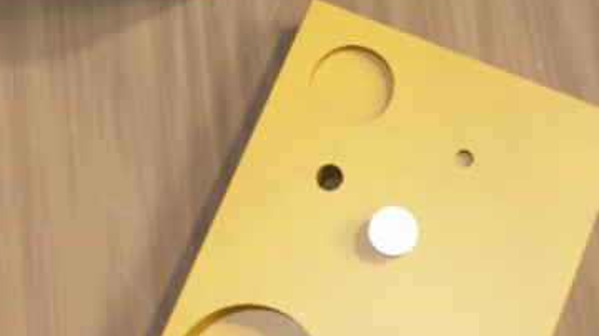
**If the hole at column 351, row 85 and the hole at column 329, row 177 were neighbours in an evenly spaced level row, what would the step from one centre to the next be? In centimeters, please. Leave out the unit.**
3

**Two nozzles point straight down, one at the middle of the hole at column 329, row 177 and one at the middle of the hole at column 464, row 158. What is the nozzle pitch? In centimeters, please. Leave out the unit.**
4

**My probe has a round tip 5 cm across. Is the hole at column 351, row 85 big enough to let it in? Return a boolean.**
false

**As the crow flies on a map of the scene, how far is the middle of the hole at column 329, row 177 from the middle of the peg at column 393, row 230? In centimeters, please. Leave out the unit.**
3

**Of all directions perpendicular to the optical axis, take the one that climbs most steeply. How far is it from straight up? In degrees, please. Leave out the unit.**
76

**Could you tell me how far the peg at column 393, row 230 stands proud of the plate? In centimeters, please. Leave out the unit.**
1

